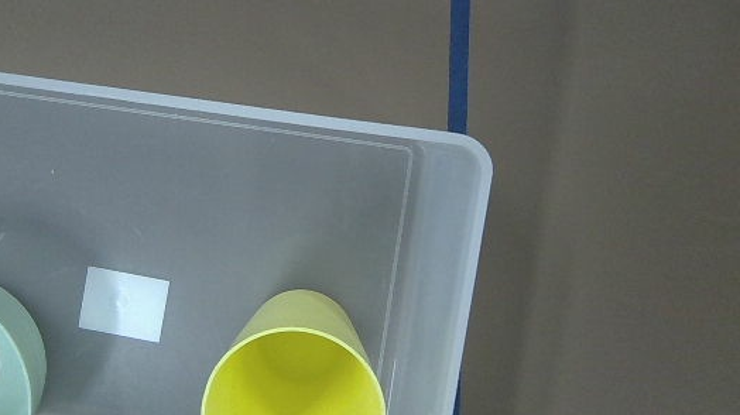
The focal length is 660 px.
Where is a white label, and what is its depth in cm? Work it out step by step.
Location: (123, 304)
Edge pixels: (84, 297), (164, 312)
Size in pixels = sqrt((164 - 84)^2 + (312 - 297)^2) = 81 px
True size ≈ 4.4 cm
Depth = focal length * true size / size in pixels = 660 * 4.4 / 81 = 35.9 cm
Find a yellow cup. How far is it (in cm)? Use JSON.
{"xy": [293, 393], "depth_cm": 33.3}
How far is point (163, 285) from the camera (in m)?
0.354
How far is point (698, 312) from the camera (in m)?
0.349
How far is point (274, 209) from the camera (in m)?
0.350
